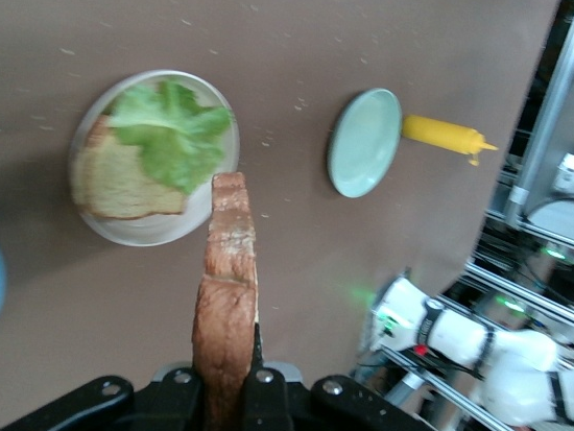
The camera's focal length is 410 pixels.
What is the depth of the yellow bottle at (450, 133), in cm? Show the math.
Actual size: about 4.7 cm
Opposite edges: (444, 148), (454, 124)
Size in the image = sqrt((454 - 444)^2 + (148 - 124)^2) = 26 px
Distance = focal length * actual size / size in the image = 410 * 4.7 / 26 = 74.1 cm
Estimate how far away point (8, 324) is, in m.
0.410
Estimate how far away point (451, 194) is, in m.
1.179
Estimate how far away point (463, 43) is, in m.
0.886
